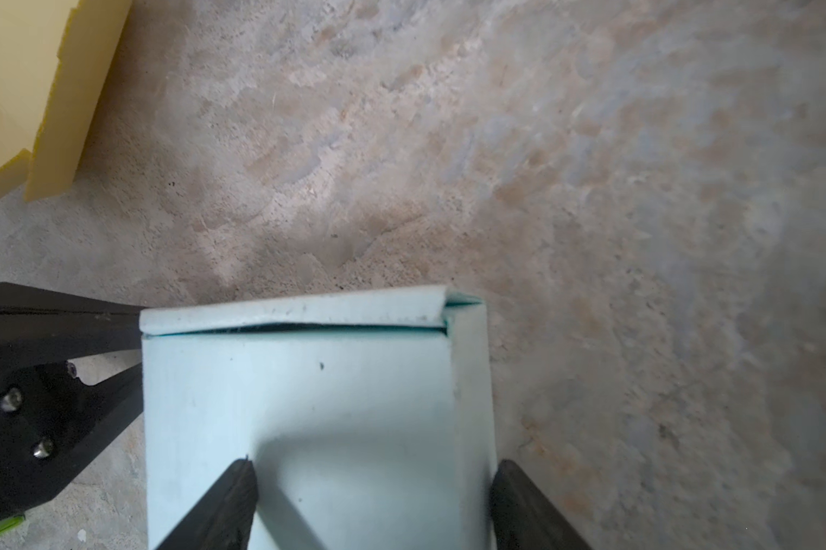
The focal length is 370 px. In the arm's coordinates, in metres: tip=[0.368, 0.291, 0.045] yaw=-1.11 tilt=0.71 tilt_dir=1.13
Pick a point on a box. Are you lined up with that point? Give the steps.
Box: pixel (315, 417)
Going straight down, the gripper lands at: (361, 482)
Offset right in the image ≈ -0.005 m
Offset up in the image ≈ 0.018 m
Image right, in the arm's axes = (cos(yaw), sin(yaw)) = (cos(-1.11), sin(-1.11)) = (0.445, -0.896)
Image up, in the arm's axes = (-sin(yaw), cos(yaw)) = (0.896, 0.445)
Move = offset right * image right + offset up * image up = -0.005 * (0.445, -0.896) + 0.018 * (0.896, 0.445) = (0.014, 0.012) m
Target = tip + move = (0.368, 0.291) + (0.014, 0.012) = (0.382, 0.303) m
Length of the move = sqrt(0.014^2 + 0.012^2) = 0.018 m
Lined up (within 0.02 m)? 0.018 < 0.02, so yes
